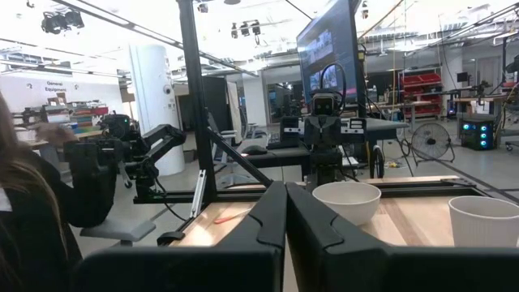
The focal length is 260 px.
Must the jaws be moved left so they line up with the small white cup @ (492, 210)? Reply YES or NO.
NO.
If the hand keeps moving straight where it points, how far until the fingertips are level with the small white cup @ (492, 210)?
23.8 centimetres.
